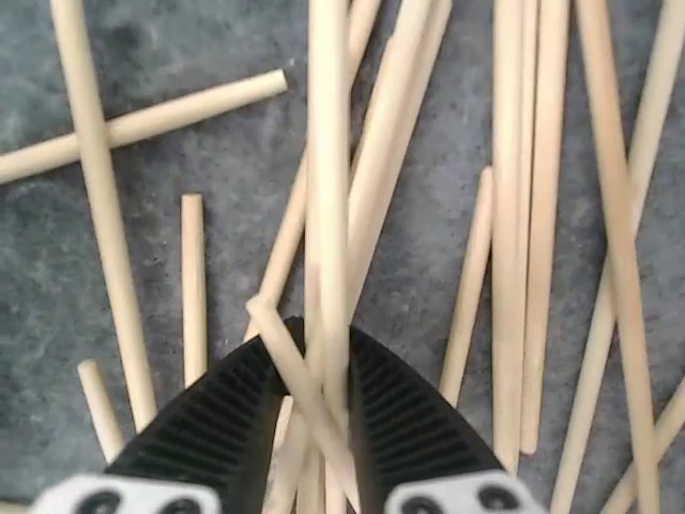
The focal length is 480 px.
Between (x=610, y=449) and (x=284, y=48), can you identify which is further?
(x=610, y=449)

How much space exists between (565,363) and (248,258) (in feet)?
0.33

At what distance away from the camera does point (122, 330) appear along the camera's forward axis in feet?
0.44

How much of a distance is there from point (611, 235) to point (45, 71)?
152 mm

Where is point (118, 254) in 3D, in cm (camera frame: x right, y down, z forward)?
(-5.8, 0.0, 12.9)

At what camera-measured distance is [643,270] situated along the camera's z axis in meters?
0.14

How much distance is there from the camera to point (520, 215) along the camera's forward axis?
12.7 cm

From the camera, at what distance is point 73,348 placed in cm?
14.5

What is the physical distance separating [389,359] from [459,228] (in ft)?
0.14

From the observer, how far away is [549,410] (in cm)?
15.2

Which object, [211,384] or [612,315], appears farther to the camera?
[612,315]

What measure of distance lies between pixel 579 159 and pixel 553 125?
0.049 feet

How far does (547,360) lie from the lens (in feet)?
0.48

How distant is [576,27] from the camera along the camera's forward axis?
0.12 metres

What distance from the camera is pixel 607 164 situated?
12.2 centimetres

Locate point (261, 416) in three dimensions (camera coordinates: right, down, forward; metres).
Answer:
(-0.016, 0.033, 0.100)

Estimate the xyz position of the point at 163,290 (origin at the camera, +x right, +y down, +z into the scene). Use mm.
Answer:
(-51, 11, 141)

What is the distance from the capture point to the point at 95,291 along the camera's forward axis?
0.14 meters

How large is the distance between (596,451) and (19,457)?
7.27 inches

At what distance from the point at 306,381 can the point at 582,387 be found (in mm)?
87
